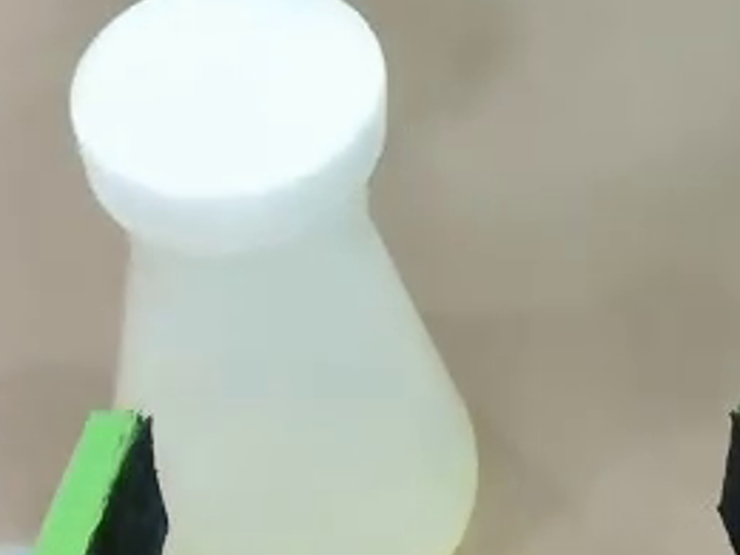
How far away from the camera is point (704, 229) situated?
356mm

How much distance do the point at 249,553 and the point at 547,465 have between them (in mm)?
108

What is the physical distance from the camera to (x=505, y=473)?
305mm

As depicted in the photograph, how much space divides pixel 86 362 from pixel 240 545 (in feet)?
0.390

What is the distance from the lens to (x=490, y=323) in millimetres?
335

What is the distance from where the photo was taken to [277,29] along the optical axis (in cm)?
16.8

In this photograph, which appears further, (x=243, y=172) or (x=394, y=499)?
(x=394, y=499)

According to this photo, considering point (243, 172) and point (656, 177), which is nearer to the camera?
point (243, 172)

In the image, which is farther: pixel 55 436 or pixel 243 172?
pixel 55 436

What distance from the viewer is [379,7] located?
1.389ft

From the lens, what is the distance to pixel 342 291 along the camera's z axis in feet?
0.605

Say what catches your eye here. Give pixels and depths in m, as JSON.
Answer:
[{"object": "white cap", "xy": [229, 98], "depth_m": 0.161}]

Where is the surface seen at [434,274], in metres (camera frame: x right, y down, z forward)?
(0.021, -0.001, 0.347)

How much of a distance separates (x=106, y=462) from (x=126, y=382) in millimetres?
80

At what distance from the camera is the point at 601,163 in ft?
1.224

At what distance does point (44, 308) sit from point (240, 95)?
8.07 inches

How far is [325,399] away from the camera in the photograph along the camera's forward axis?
19.8 cm

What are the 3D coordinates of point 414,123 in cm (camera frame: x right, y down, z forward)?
(1.6, -5.8, 38.5)
